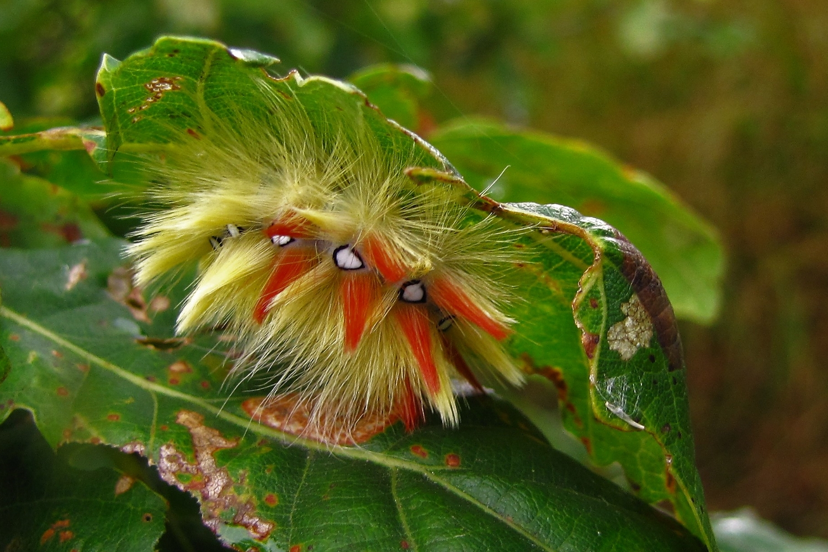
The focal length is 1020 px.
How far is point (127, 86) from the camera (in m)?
0.065
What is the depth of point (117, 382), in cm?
7.3
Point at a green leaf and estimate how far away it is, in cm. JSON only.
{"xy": [598, 198], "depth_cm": 11.7}
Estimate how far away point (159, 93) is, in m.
0.066
